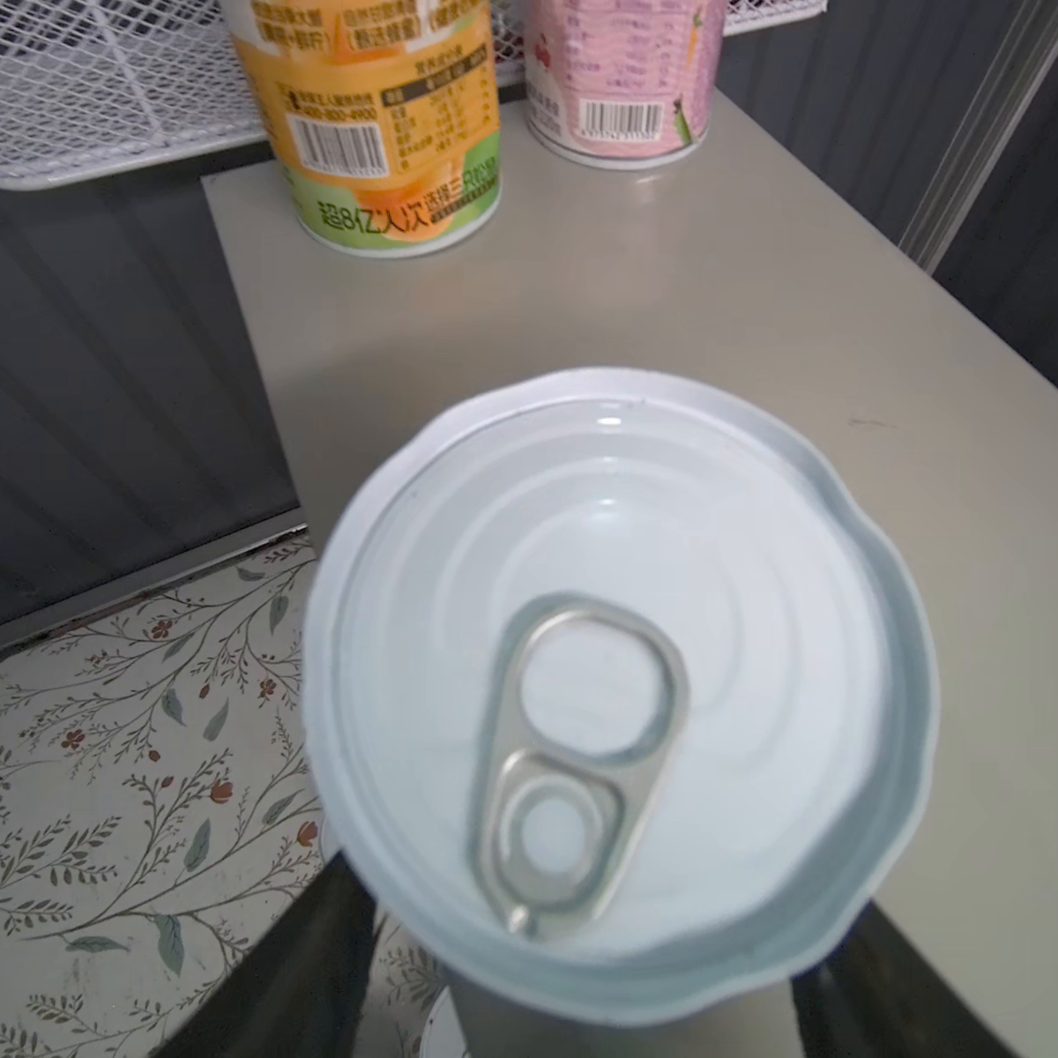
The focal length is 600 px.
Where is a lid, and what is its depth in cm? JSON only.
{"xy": [619, 644], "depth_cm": 7.1}
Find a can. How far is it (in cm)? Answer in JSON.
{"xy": [373, 82], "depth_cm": 15.6}
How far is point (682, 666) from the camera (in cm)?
6.8
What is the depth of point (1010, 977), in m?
0.108
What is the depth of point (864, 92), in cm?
53.3
